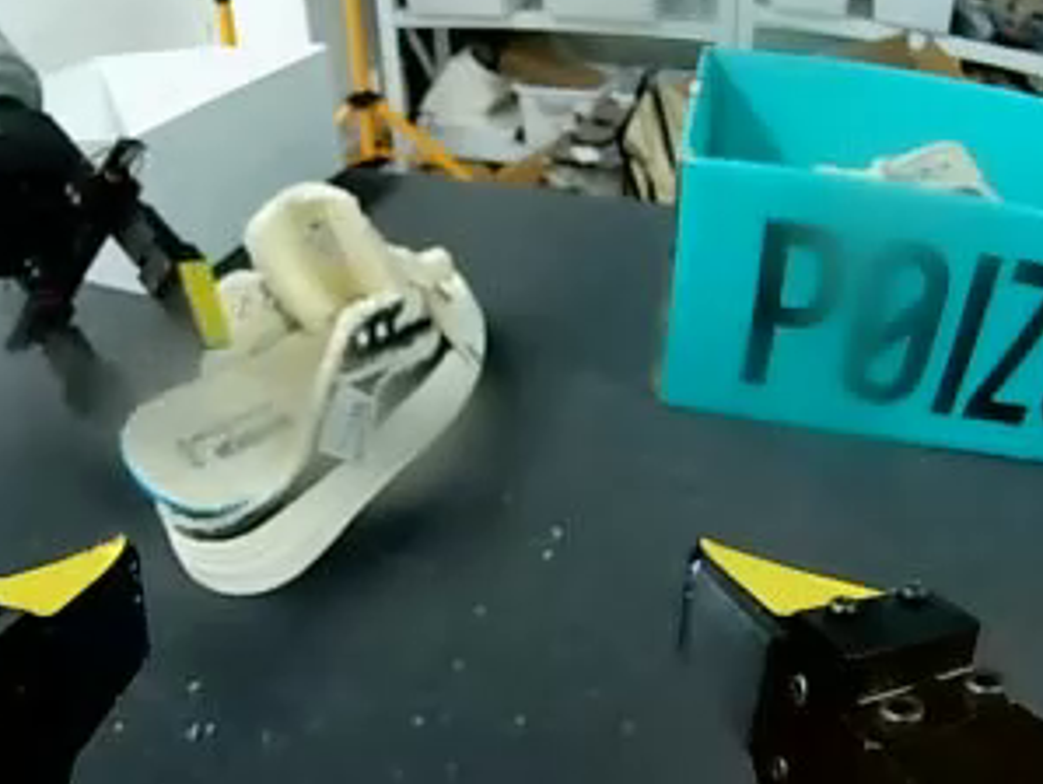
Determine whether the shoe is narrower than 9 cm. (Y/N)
N
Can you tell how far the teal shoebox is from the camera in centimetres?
33 cm
